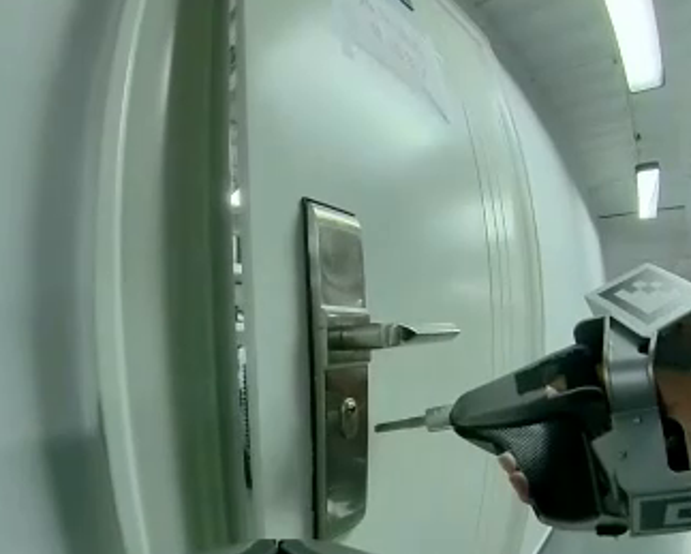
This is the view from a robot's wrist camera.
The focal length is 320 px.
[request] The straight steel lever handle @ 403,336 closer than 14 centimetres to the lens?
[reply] no
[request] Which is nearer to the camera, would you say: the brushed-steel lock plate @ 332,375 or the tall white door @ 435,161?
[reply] the brushed-steel lock plate
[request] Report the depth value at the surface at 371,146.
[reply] 41.3 centimetres
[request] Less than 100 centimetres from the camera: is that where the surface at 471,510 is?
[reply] yes
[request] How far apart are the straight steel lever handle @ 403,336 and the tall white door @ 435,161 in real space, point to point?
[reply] 38.0 centimetres
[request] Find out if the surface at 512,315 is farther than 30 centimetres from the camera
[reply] yes
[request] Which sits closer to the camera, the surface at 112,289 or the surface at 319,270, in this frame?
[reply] the surface at 112,289
